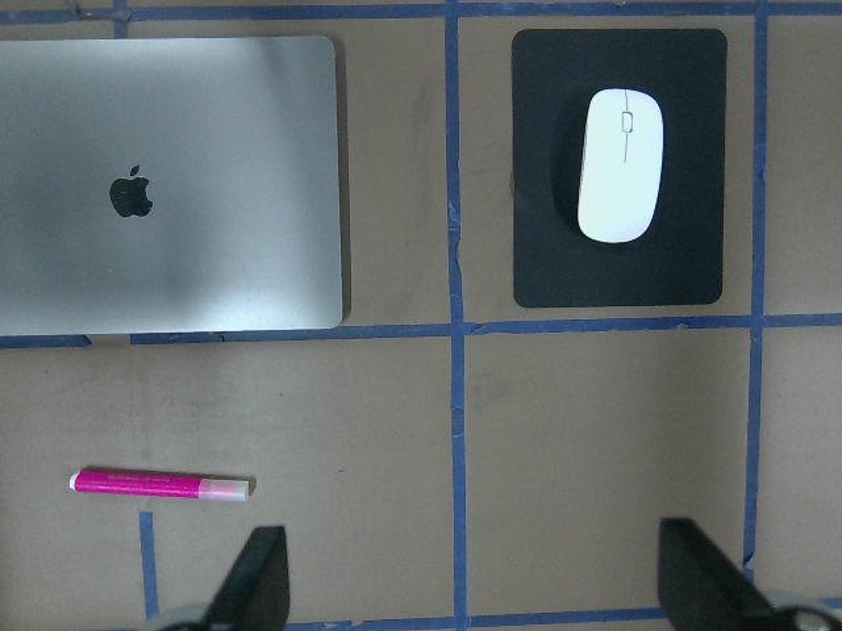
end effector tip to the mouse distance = 369 mm
